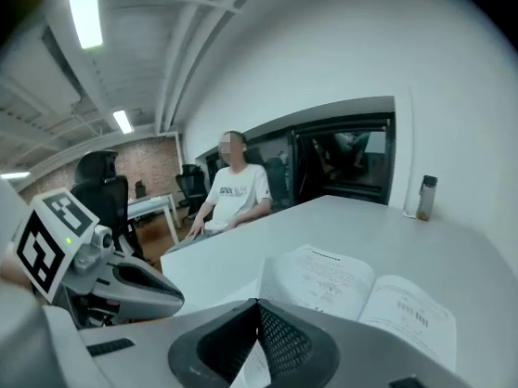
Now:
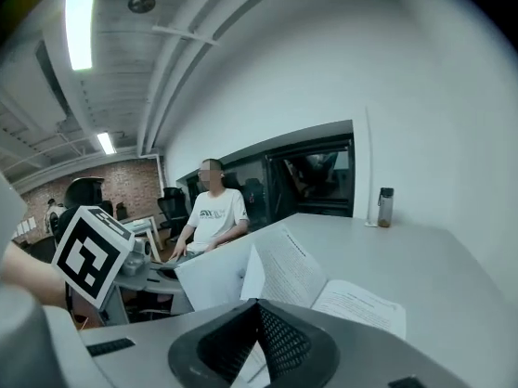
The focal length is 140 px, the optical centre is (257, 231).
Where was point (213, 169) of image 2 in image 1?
[234, 142]
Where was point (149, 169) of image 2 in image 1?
[168, 147]
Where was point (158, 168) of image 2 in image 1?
[177, 146]
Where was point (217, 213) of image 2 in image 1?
[238, 191]
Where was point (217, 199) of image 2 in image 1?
[238, 175]
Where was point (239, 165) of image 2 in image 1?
[264, 141]
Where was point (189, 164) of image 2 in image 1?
[209, 141]
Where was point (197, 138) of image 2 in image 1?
[217, 113]
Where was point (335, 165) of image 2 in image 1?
[366, 148]
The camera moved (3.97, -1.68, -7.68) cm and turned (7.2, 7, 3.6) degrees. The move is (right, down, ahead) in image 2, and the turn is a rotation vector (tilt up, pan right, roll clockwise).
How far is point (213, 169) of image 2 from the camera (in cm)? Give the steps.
In image 1: (234, 142)
Lens distortion: too large to triangulate
Depth by eye ≈ 103.6 cm
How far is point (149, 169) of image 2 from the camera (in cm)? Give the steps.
In image 1: (168, 147)
Lens distortion: too large to triangulate
Depth by eye ≈ 318.0 cm
